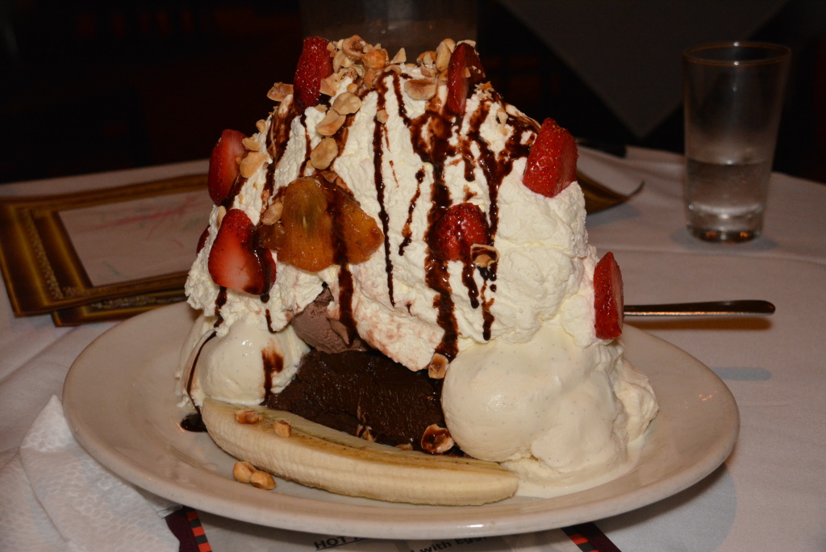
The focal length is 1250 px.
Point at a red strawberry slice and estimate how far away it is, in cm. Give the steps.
Pixel: (608, 299)
Edge pixels: (607, 253), (609, 339)
Apparent size = √((609 − 607)² + (339 − 253)²) = 86 px
True size ≈ 4.0 cm
Distance = focal length × true size / apparent size = 1250 × 4.0 / 86 = 58.1 cm
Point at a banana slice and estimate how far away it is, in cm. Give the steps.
Pixel: (354, 460)
Edge pixels: (203, 420), (511, 495)
Apparent size = √((511 − 203)² + (495 − 420)²) = 317 px
True size ≈ 14.6 cm
Distance = focal length × true size / apparent size = 1250 × 14.6 / 317 = 57.6 cm
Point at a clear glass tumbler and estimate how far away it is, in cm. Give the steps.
Pixel: (731, 135)
Edge pixels: (721, 240), (739, 42)
Apparent size = √((739 − 721)² + (240 − 42)²) = 199 px
True size ≈ 13.8 cm
Distance = focal length × true size / apparent size = 1250 × 13.8 / 199 = 86.7 cm
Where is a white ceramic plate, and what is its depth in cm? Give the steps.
Pixel: (202, 472)
Edge pixels: (73, 427), (717, 462)
Apparent size = √((717 − 73)² + (462 − 427)²) = 645 px
True size ≈ 29.9 cm
Distance = focal length × true size / apparent size = 1250 × 29.9 / 645 = 57.9 cm
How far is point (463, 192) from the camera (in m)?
0.592
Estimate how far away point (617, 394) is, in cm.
60.7
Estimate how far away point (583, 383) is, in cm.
58.5
